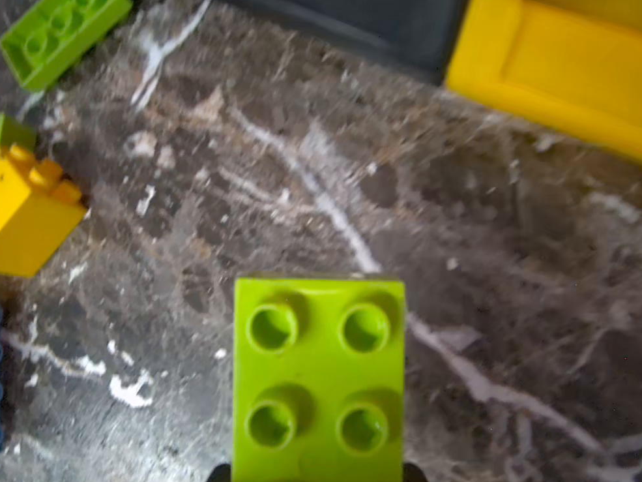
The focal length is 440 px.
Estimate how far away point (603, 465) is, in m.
0.139
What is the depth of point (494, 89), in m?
0.136
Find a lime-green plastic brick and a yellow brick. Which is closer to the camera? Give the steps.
Lime-green plastic brick: at (317, 333), depth ~ 7.8 cm
Yellow brick: at (13, 211), depth ~ 17.2 cm
Comparison: 7.8 < 17.2
Answer: lime-green plastic brick
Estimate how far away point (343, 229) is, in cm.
17.3
